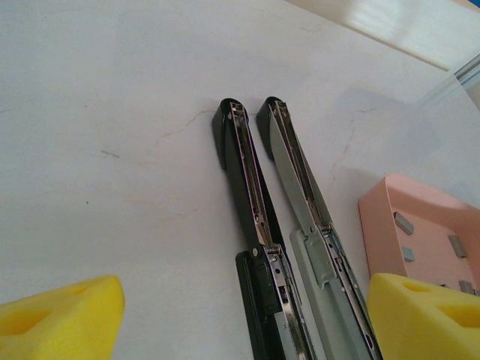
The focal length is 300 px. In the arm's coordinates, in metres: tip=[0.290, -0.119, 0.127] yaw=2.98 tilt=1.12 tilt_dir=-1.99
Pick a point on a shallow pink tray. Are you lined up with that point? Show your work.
Shallow pink tray: at (437, 215)
Where the gripper would land if lowered vertically: (160, 333)
Offset right in the image ≈ 0.307 m
Offset up in the image ≈ 0.139 m
Image right, in the arm's axes = (cos(yaw), sin(yaw)) = (cos(2.98), sin(2.98)) = (-0.987, 0.161)
Image up, in the arm's axes = (-sin(yaw), cos(yaw)) = (-0.161, -0.987)
Move = offset right × image right + offset up × image up = 0.307 × (-0.987, 0.161) + 0.139 × (-0.161, -0.987) = (-0.325, -0.088) m
Goal = tip + move = (0.290, -0.119) + (-0.325, -0.088) = (-0.035, -0.207) m
Length of the move = √((-0.325)² + (-0.088)²) = 0.337 m
Lined up (within 0.02 m)? 0.337 ≥ 0.02, so no
